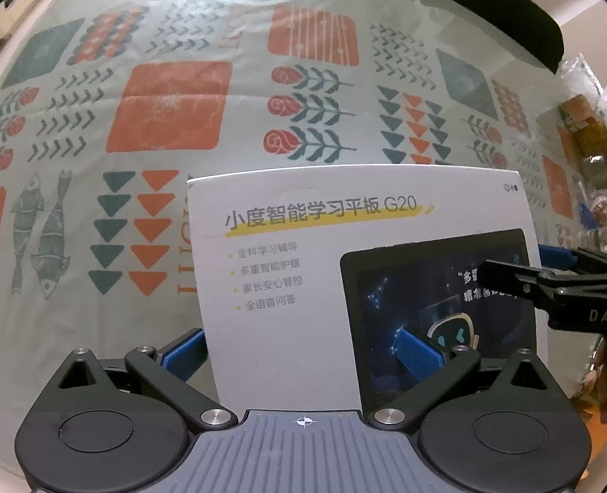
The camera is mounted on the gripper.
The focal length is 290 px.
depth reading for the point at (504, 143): 32.9cm
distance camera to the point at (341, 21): 28.9cm
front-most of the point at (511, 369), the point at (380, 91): the point at (511, 369)
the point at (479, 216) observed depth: 16.7cm
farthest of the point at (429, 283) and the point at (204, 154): the point at (204, 154)
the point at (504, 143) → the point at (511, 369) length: 39.1cm
